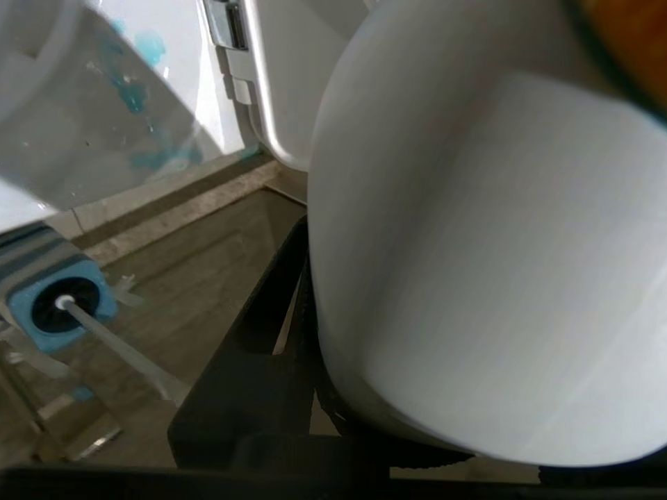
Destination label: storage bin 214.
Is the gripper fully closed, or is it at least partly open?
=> At least partly open
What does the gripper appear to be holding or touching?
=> A large, smooth white rounded object
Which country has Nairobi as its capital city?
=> Kenya
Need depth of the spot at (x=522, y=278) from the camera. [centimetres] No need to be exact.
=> 5
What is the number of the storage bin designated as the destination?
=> 214
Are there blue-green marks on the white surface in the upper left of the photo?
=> Yes, there are blue-green marks on that white surface.
